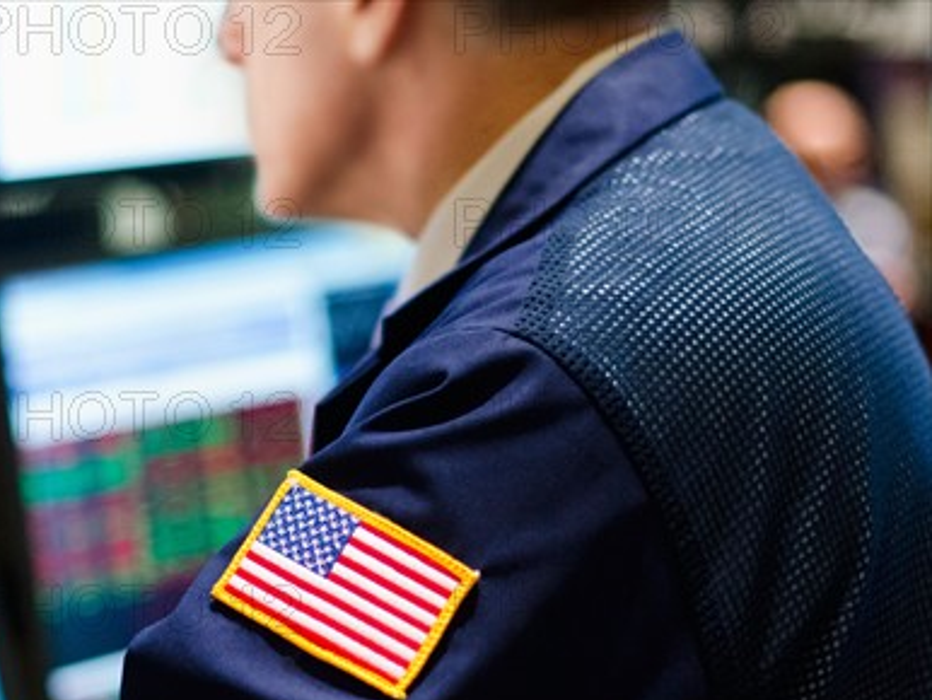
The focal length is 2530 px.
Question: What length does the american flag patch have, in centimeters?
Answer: 7.9 cm

